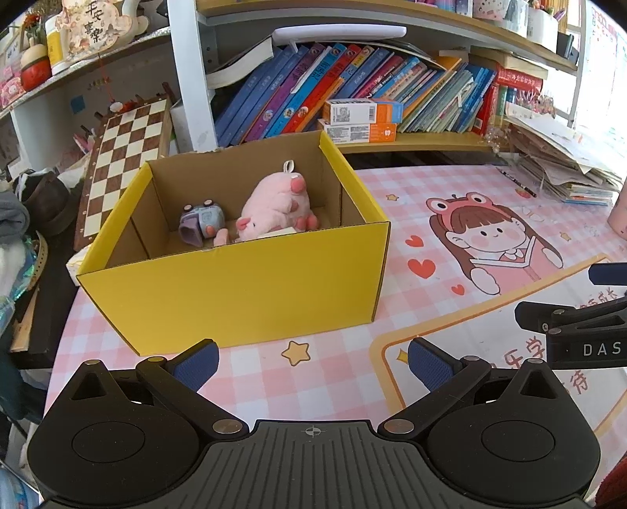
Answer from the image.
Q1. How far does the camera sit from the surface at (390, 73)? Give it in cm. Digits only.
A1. 46.8

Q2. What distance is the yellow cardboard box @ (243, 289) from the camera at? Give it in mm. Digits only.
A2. 212

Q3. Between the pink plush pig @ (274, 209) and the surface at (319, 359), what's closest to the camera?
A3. surface at (319, 359)

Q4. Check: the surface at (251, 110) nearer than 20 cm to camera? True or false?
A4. false

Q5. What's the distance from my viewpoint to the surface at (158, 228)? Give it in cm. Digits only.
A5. 34.8

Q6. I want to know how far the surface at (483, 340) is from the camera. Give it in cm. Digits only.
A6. 25.5

